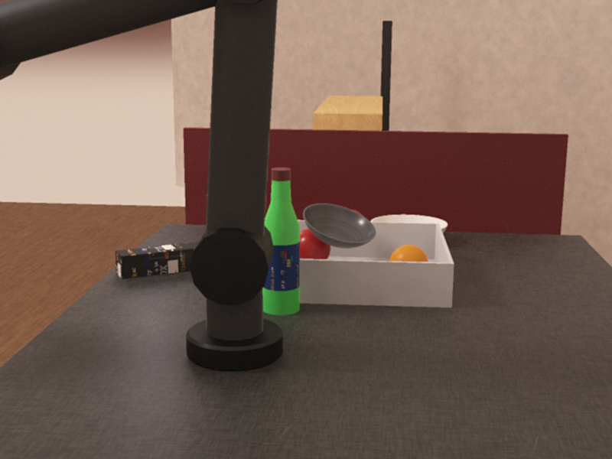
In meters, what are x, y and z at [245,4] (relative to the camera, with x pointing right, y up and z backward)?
(-0.075, 0.276, -1.039)

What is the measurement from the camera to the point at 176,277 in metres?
1.551

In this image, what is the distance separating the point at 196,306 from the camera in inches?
54.65

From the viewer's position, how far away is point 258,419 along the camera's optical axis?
985 millimetres

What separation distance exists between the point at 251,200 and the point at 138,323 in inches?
13.05

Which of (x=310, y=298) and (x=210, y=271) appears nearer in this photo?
(x=210, y=271)

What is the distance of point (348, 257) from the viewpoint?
168.5cm

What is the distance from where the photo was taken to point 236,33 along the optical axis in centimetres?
104.7

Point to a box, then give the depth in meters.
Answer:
(154, 260), 1.555 meters

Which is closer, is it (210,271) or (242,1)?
(242,1)

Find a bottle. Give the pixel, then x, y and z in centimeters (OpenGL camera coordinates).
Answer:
(284, 249), at (-3.3, -3.1, -132.4)

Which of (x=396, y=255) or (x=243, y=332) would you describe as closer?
(x=243, y=332)

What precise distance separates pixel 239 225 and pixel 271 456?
324mm

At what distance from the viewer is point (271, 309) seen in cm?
135.0

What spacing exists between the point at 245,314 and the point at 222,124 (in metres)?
0.256

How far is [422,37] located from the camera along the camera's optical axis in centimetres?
531.9

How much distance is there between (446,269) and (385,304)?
116 mm

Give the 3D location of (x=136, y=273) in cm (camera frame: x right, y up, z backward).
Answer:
(-31.0, -8.1, -154.6)

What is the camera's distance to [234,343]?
1.126 metres
